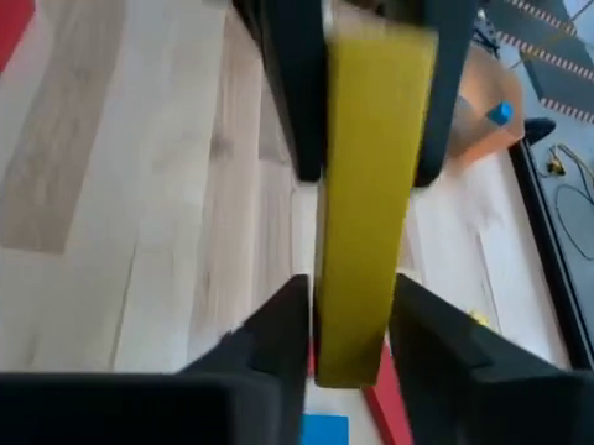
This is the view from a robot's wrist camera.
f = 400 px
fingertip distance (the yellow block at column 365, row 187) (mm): 48
